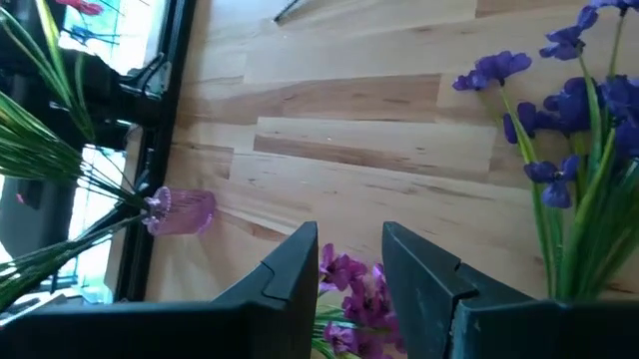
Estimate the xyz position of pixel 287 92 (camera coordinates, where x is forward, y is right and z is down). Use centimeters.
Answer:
(39.0, -4.6, -10.5)

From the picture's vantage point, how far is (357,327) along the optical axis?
276 mm

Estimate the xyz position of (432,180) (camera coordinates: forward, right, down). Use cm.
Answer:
(27.0, 8.9, 0.1)

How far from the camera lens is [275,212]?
38.1cm

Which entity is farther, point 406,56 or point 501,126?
point 406,56

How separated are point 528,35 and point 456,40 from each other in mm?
53

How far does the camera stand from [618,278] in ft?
0.635

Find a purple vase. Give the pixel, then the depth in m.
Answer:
(182, 210), 0.424 m

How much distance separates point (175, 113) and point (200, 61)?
100 mm

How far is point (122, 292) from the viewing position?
1.869 feet

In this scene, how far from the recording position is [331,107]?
345 millimetres

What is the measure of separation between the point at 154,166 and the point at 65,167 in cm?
23.6

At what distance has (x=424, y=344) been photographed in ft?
0.238

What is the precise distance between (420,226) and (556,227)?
0.317ft

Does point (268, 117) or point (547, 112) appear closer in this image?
point (547, 112)

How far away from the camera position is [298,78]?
1.248ft

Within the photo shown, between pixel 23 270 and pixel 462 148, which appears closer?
pixel 462 148

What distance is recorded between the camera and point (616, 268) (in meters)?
0.189
